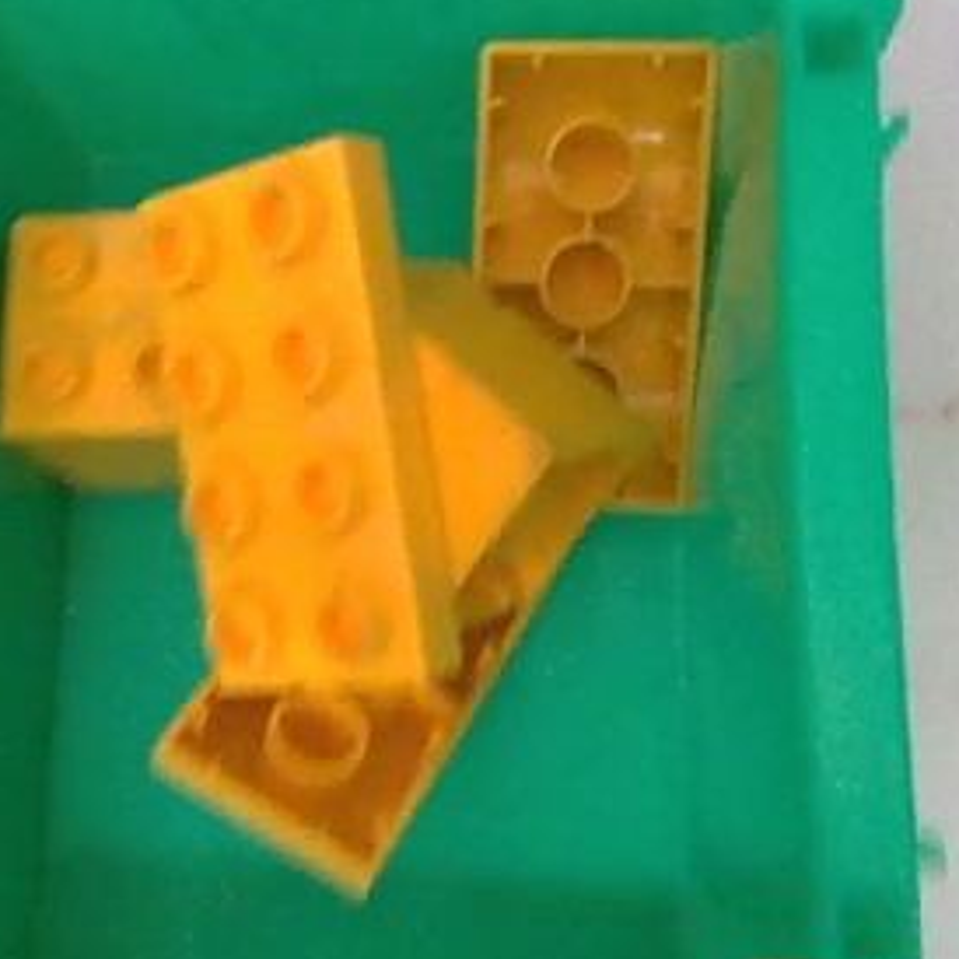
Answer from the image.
Prompt: Please say which way the yellow-orange lego located at <323, 771> must be moved horizontally for it to be centred in this photo.
A. left B. right
Response: B.

Prompt: The yellow lego brick located at <292, 379> narrower than 2cm?
A. Yes B. No
Response: B.

Prompt: which way does the yellow lego brick located at <292, 379> move in the image to get to the yellow-orange lego located at <323, 771>, up or down?
A. up B. down
Response: B.

